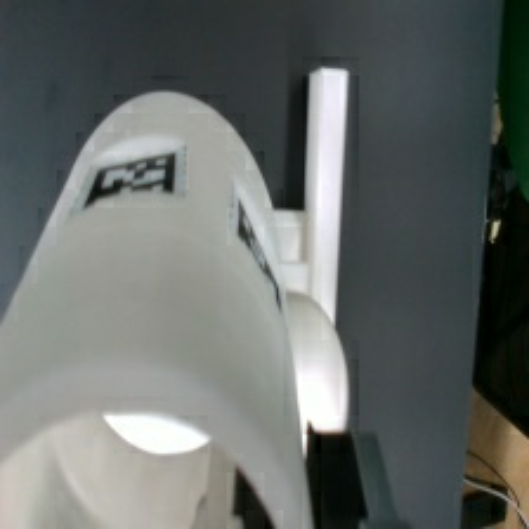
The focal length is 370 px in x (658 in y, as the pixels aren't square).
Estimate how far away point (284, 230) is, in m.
0.304
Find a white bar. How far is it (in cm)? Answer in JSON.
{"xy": [327, 88], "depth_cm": 28.1}
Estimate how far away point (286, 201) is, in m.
0.317
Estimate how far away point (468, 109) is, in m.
0.342
